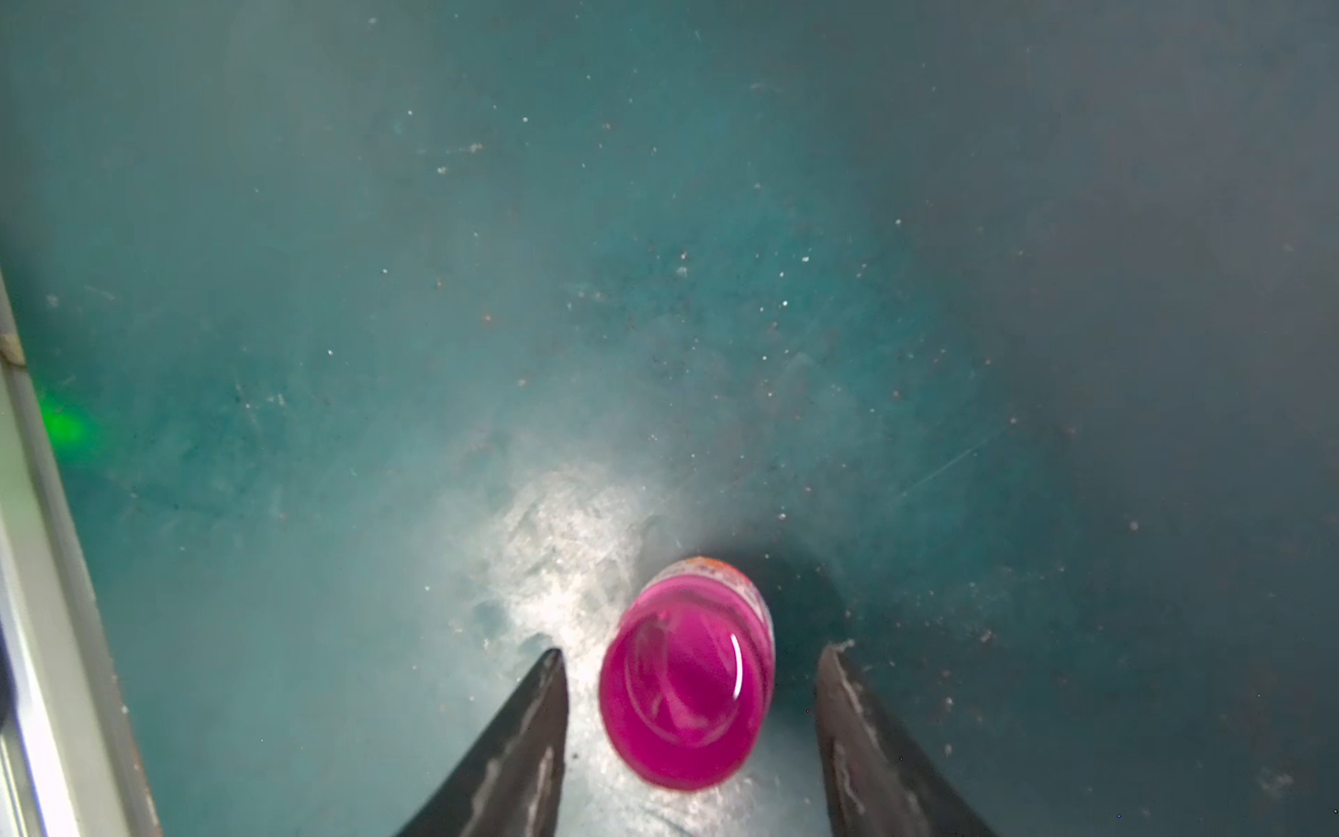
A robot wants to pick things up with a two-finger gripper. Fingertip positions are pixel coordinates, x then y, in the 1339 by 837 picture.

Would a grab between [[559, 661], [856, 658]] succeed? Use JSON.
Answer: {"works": true}

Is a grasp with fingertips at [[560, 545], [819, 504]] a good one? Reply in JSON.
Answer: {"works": false, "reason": "slips"}

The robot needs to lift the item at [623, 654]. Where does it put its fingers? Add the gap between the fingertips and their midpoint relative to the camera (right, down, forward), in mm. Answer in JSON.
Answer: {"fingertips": [[597, 585], [812, 688]], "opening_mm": 53, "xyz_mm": [4, 48, 108]}

